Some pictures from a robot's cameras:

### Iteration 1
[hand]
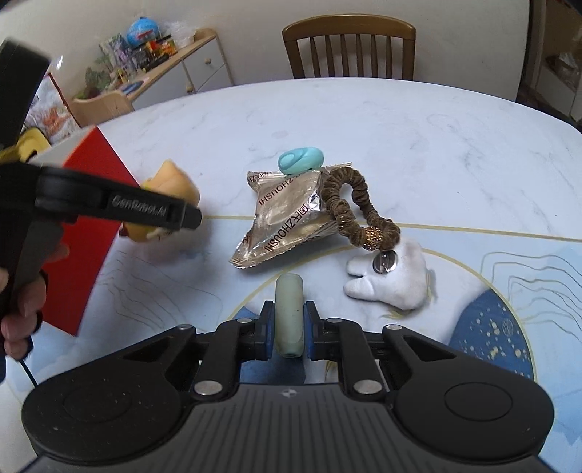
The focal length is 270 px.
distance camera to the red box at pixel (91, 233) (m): 0.244
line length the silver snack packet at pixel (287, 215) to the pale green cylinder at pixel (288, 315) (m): 0.087
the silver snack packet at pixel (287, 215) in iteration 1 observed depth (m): 0.194
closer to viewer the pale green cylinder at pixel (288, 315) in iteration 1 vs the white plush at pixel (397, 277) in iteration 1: pale green cylinder

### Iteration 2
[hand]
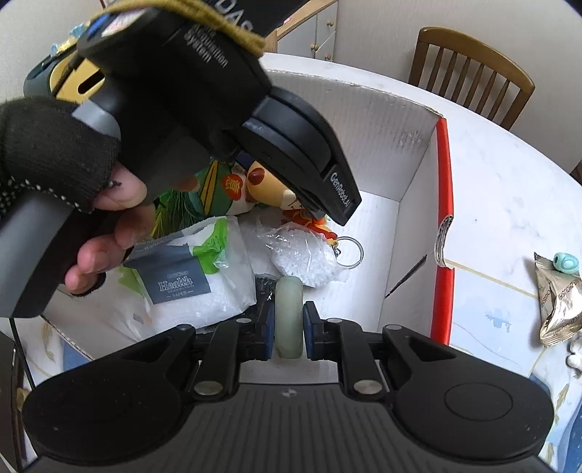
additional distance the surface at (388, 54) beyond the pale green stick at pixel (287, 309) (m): 0.693

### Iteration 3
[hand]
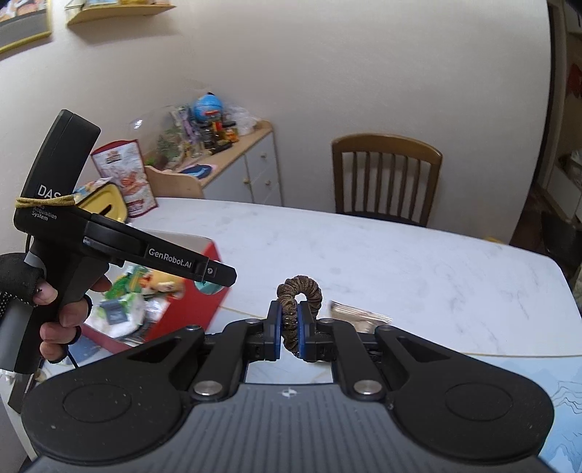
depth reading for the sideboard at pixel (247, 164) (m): 1.093
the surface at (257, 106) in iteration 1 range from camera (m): 0.372
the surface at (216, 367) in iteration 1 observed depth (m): 0.062
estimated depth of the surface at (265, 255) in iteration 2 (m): 0.232
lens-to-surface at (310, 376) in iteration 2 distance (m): 0.186
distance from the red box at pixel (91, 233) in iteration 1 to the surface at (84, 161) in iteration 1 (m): 0.081
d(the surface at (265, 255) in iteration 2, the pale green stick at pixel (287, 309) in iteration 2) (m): 0.111
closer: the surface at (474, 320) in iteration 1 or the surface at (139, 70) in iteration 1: surface at (474, 320) in iteration 1
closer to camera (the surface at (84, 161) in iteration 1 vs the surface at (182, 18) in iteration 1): surface at (84, 161) in iteration 1
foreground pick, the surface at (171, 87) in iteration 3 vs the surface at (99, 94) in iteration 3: surface at (99, 94) in iteration 3
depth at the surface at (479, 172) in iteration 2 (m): 0.279
